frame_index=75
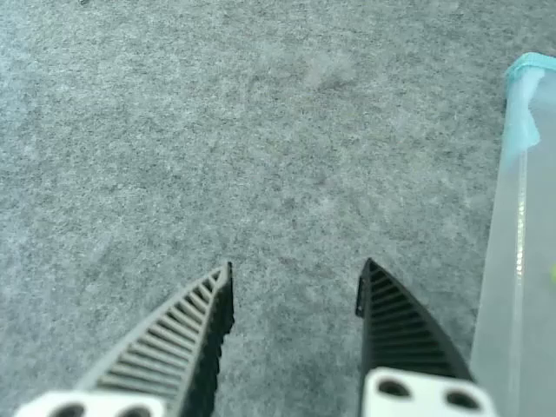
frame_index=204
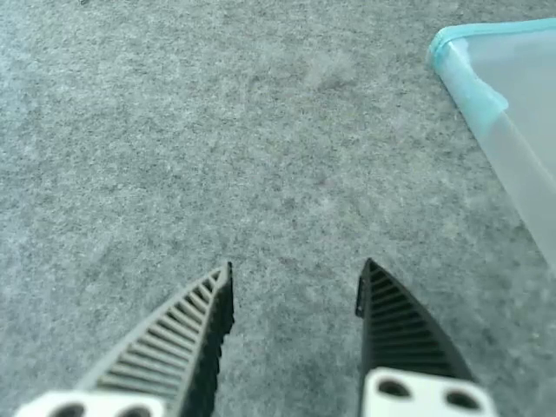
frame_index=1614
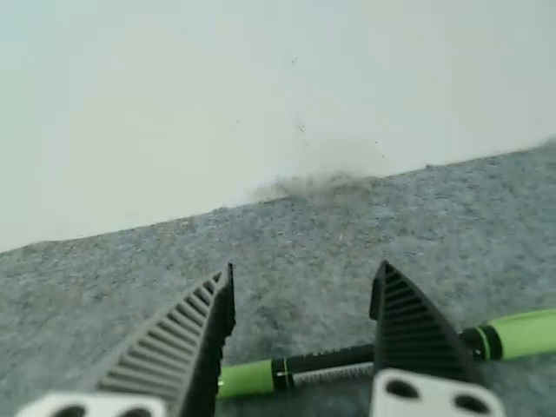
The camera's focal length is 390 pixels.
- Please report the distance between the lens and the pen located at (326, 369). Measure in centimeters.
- 12.2 centimetres
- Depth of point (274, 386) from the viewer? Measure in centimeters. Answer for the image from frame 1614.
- 12.3 centimetres
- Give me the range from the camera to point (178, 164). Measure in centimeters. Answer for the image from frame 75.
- 20.5 centimetres
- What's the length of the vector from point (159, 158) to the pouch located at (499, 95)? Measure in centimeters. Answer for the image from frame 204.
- 18.6 centimetres
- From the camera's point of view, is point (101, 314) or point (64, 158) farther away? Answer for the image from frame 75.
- Point (64, 158)
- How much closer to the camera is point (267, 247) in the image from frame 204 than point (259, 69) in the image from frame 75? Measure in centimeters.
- 5.6 centimetres
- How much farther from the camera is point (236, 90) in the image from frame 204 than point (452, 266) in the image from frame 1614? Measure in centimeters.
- 7.4 centimetres
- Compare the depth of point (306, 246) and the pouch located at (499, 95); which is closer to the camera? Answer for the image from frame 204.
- Point (306, 246)
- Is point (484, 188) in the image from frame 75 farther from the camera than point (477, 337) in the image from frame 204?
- Yes
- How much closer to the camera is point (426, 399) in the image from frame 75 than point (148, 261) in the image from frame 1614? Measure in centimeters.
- 10.6 centimetres
